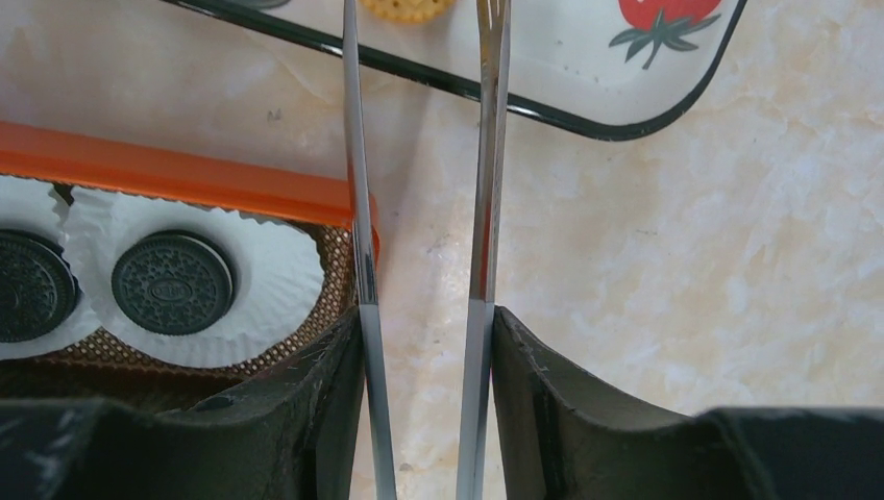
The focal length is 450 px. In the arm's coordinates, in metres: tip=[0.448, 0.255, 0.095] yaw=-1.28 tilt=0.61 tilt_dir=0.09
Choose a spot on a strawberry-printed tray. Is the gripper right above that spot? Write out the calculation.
Strawberry-printed tray: pixel (615, 57)
Spot straight below the gripper: (411, 256)
Gap right in the image ≈ 0.089 m
Gap up in the image ≈ 0.091 m
Image right, in the arm's axes = (cos(yaw), sin(yaw)) = (cos(-1.28), sin(-1.28)) = (0.287, -0.958)
Image up, in the arm's axes = (-sin(yaw), cos(yaw)) = (0.958, 0.287)
Move = gap right × image right + gap up × image up = 0.089 × (0.287, -0.958) + 0.091 × (0.958, 0.287) = (0.113, -0.059) m
Target = tip + move = (0.448, 0.255) + (0.113, -0.059) = (0.561, 0.196) m
Distance to move = √(0.113² + (-0.059)²) = 0.127 m
Lined up (within 0.02 m)? 0.127 ≥ 0.02, so no
